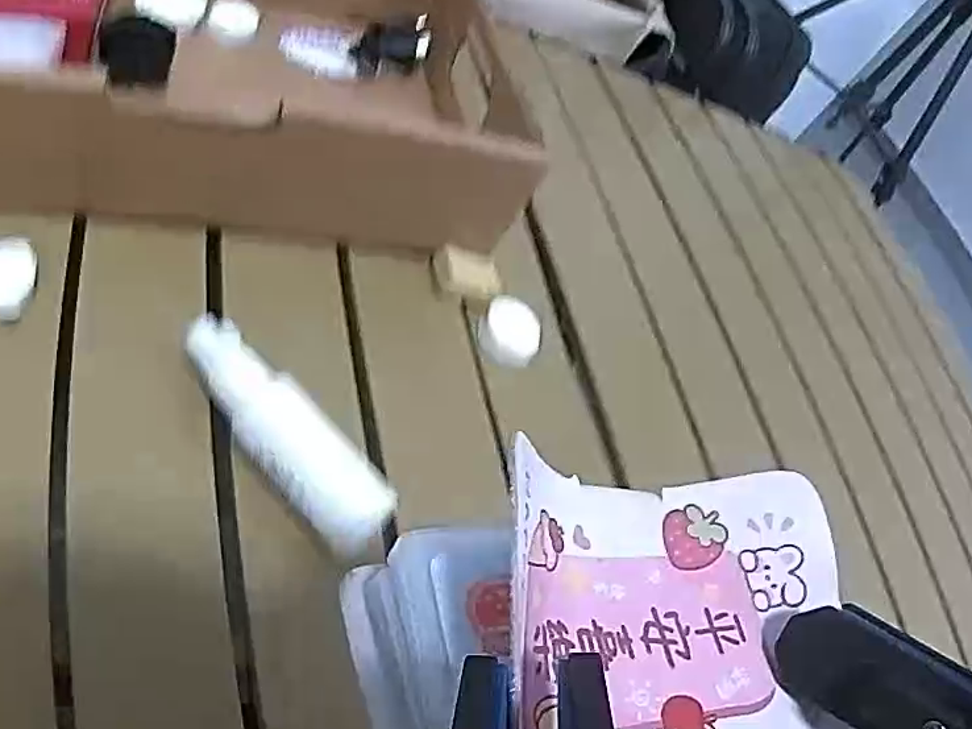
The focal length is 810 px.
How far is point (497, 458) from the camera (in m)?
0.325
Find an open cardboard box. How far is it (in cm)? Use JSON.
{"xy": [169, 160], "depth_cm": 26.7}
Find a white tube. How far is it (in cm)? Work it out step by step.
Pixel: (287, 437)
Endpoints: (255, 468), (319, 408)
Apparent size = √((319 - 255)² + (468 - 408)²) = 88 px
Actual size ≈ 2.9 cm
Depth = focal length × actual size / apparent size = 810 × 2.9 / 88 = 26.7 cm
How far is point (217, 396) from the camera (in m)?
0.256
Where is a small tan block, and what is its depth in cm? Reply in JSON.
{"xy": [465, 274], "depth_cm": 35.5}
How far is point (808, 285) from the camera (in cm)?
54.8
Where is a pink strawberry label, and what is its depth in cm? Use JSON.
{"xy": [656, 634], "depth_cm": 16.5}
